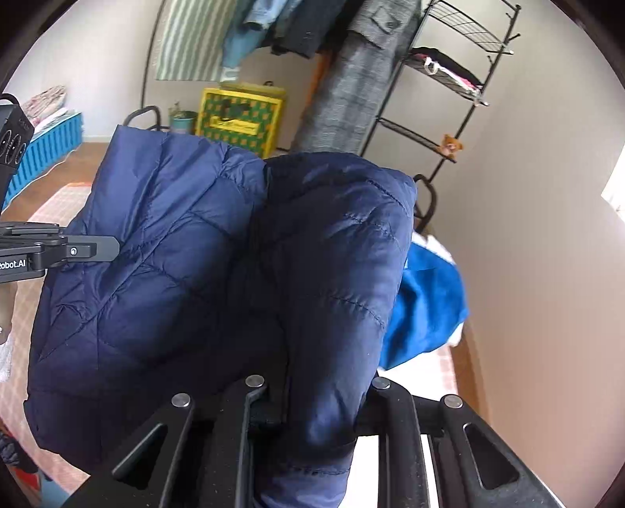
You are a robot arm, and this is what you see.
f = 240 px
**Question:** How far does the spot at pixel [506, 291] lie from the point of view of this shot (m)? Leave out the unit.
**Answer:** 0.764

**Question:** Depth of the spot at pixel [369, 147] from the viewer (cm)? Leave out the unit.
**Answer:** 121.0

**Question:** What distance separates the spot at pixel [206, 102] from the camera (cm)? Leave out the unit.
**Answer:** 73.7

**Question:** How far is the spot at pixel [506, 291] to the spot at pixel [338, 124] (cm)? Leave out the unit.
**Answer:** 92.3

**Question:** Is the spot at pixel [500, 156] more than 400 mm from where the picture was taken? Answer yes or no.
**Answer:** yes

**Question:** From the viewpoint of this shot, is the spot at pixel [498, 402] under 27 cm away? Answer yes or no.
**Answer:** no

